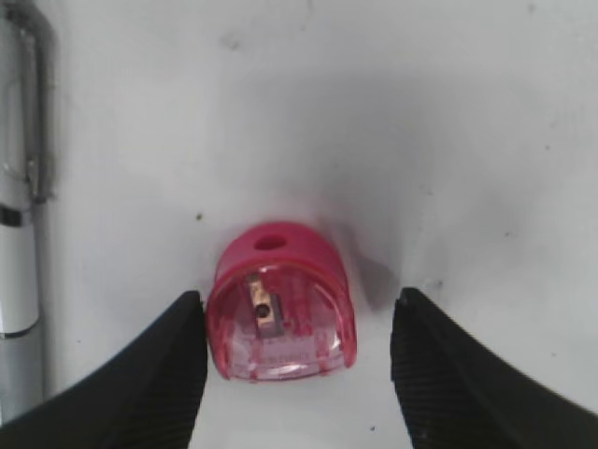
**How long is a straight line from the fingertips to the red pencil sharpener @ column 281, row 313 (cm)?**
1.4

